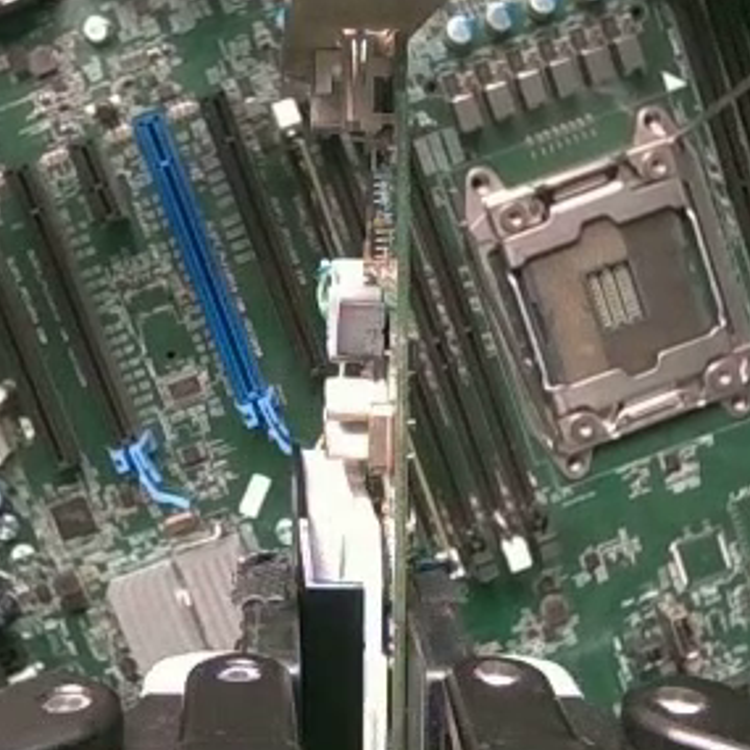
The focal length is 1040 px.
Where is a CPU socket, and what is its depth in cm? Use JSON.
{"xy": [609, 267], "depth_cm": 31.9}
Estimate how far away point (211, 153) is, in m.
0.311
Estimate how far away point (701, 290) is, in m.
0.321
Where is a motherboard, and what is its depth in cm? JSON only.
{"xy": [653, 319], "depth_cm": 32.1}
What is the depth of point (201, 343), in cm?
31.9
